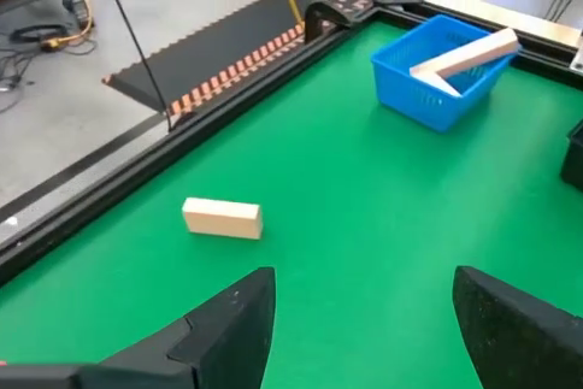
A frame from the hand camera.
> how much to nudge the hand left or right for the tan bar at (464, 59)
right by 14.3 centimeters
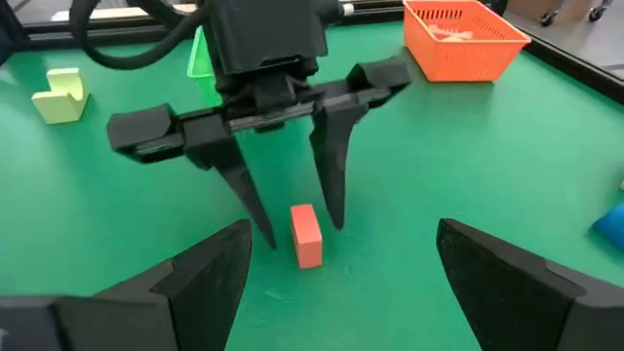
> how much to nudge the hand left or right for the block
left by 1.4 centimeters
